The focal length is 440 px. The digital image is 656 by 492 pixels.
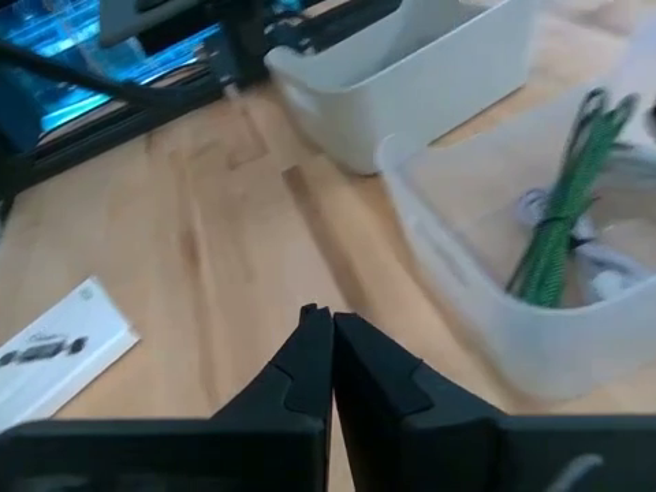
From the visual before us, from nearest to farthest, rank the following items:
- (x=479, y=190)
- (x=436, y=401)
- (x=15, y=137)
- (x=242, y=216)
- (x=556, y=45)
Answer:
1. (x=436, y=401)
2. (x=479, y=190)
3. (x=242, y=216)
4. (x=556, y=45)
5. (x=15, y=137)

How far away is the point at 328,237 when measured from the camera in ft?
1.056

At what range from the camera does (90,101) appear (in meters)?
0.616

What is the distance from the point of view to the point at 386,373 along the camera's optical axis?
71 mm

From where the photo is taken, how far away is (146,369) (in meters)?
0.279

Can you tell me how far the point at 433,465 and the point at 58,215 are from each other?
0.529m

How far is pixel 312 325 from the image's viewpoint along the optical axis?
0.092 m

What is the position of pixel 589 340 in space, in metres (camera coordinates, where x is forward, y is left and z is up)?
(0.162, -0.092, -0.034)

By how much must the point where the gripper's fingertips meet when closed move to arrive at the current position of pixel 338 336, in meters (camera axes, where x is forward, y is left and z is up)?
(-0.021, 0.000, 0.001)

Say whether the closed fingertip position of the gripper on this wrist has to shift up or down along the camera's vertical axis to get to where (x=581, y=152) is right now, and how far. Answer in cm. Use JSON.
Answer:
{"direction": "up", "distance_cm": 7.2}

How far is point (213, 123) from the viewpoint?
1.694 feet

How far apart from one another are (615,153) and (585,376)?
0.462 ft

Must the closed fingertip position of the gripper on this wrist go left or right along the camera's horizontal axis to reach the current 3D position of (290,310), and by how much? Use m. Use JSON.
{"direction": "left", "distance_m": 0.027}

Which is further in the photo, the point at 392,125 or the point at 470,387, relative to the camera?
the point at 392,125

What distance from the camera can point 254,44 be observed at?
535 millimetres

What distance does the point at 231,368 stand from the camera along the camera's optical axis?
26.3cm

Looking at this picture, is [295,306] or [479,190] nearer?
[295,306]

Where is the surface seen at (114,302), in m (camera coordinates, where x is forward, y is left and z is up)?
(0.336, 0.169, -0.045)

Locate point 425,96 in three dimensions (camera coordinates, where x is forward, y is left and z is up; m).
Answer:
(0.330, -0.071, 0.109)

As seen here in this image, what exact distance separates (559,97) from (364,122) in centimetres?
16.1

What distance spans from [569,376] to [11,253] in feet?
1.649

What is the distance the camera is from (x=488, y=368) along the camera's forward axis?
22.3 centimetres

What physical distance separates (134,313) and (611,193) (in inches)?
12.96

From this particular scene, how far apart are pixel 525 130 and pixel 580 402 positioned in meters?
0.213

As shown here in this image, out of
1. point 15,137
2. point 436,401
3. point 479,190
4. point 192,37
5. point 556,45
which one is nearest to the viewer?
point 436,401

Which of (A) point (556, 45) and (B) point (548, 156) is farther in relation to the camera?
(A) point (556, 45)

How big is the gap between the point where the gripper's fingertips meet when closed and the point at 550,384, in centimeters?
13.6
